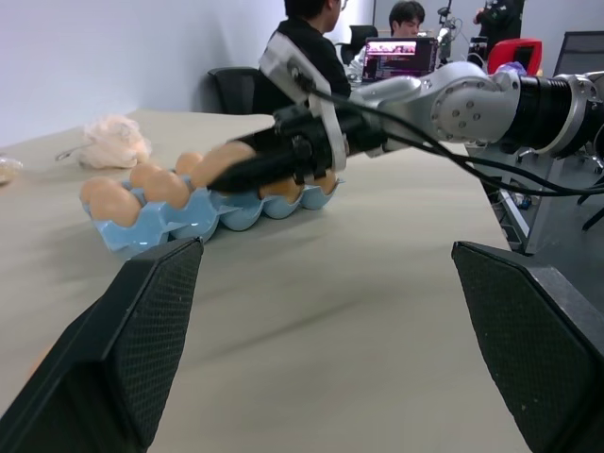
Say how far the carton at (190, 218) is from the surface at (80, 151). A rough figure will do.
13 inches
Can you tell how far the surface at (107, 152) is from the camera? A rough figure will do.
21 inches
For this photo, is the surface at (590, 100) or the surface at (80, 151) closer to the camera?
The surface at (590, 100)
From where this photo was taken, how far away is the carton at (190, 218)? A rough figure will do.
12 inches
How far back from the lens is the surface at (455, 107)? A rough figure will do.
12 inches
